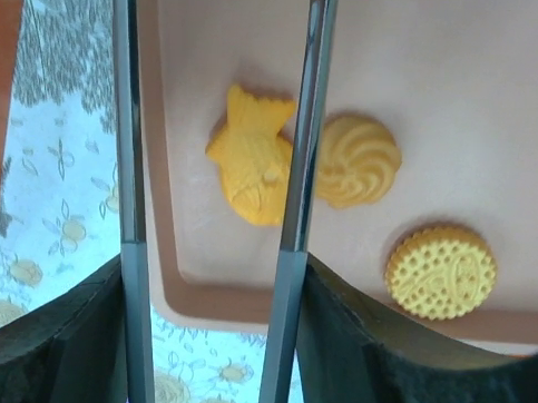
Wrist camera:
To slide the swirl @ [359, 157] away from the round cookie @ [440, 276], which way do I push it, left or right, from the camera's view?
Left.
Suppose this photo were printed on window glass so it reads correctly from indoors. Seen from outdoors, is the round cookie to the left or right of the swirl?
Left.
